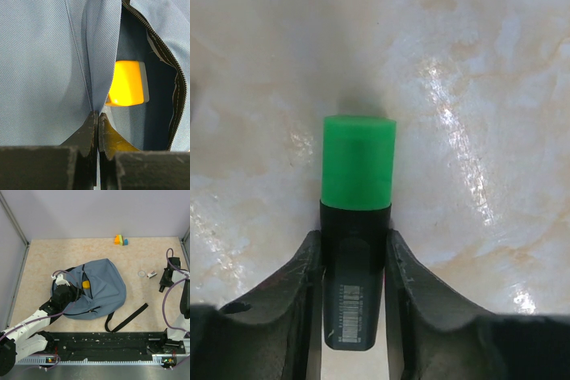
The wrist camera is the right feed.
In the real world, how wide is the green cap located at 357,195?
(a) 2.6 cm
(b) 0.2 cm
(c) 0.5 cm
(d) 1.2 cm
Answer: (a) 2.6 cm
